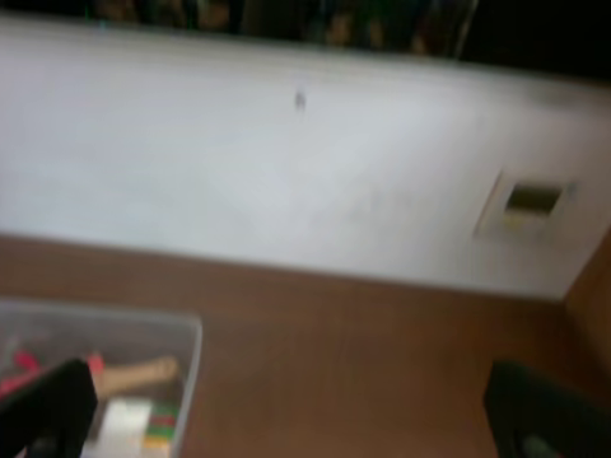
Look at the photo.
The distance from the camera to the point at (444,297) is 80.3 cm.
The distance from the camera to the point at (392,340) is 69.7 cm.
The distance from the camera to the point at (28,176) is 71.3 cm.
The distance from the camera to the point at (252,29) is 59.6 cm.
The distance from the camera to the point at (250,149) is 67.7 cm.
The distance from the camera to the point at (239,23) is 59.1 cm.
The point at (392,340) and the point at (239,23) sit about 55.0 cm from each other.
